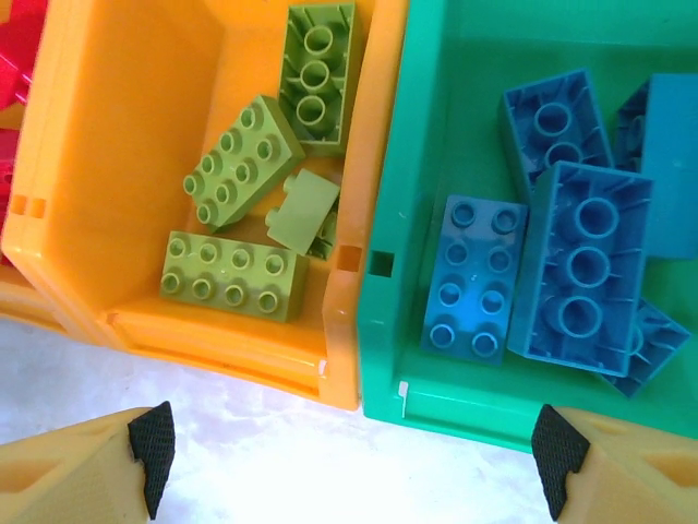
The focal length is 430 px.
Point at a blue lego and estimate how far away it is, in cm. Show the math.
Position in the image: (476, 268)
Edges: (459, 357), (488, 201)
Apparent size = sqrt((488 - 459)**2 + (357 - 201)**2) = 159 px
Physical size ~ 6.2 cm
Depth = focal length * physical size / apparent size = 430 * 6.2 / 159 = 16.8 cm
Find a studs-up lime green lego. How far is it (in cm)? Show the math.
Position in the image: (257, 152)
Edges: (218, 140), (267, 192)
Apparent size = sqrt((267 - 218)**2 + (192 - 140)**2) = 71 px
Physical size ~ 3.1 cm
Depth = focal length * physical size / apparent size = 430 * 3.1 / 71 = 18.8 cm
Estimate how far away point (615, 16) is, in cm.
16.3
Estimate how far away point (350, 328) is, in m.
0.125
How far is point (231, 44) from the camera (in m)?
0.221
